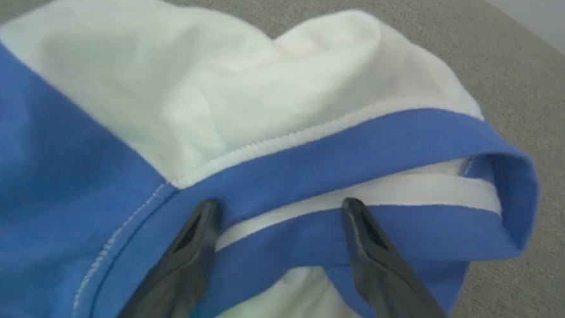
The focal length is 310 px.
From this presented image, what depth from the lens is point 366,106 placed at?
0.346ft

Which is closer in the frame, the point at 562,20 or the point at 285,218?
the point at 285,218

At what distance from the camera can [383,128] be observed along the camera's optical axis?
10.6 cm

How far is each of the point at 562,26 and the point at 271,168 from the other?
19.96 inches

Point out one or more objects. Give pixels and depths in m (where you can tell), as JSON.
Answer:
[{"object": "garment", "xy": [191, 88]}, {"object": "blue neckband", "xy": [371, 144], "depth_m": 0.105}]

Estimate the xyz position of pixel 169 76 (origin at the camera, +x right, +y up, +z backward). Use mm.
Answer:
(-39, 28, -112)

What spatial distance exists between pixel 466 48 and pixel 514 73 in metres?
0.051

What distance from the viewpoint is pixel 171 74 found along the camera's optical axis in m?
0.112

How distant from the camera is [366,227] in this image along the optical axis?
9.0 cm

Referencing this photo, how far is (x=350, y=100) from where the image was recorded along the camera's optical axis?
0.102 meters

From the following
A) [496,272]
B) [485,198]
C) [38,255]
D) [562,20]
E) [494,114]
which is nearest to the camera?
[38,255]

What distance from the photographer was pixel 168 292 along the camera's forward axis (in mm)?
69

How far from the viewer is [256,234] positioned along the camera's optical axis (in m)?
0.106

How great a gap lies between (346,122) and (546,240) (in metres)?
0.198

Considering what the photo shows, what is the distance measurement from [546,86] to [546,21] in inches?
7.64

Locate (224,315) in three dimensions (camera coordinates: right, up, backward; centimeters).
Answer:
(-2.1, -5.6, -11.3)

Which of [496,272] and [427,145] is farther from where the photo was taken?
[496,272]

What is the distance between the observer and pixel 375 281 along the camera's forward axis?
0.075 metres
